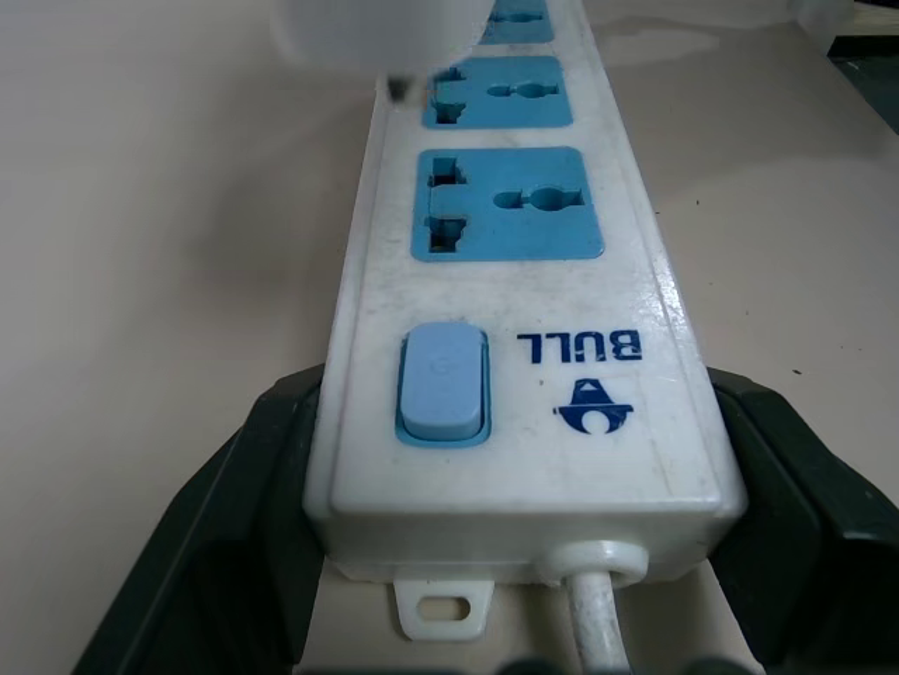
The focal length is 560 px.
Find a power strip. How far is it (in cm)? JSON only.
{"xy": [520, 429], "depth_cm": 7.5}
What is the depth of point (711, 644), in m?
0.086
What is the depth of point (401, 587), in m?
0.088
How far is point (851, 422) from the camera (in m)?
0.111
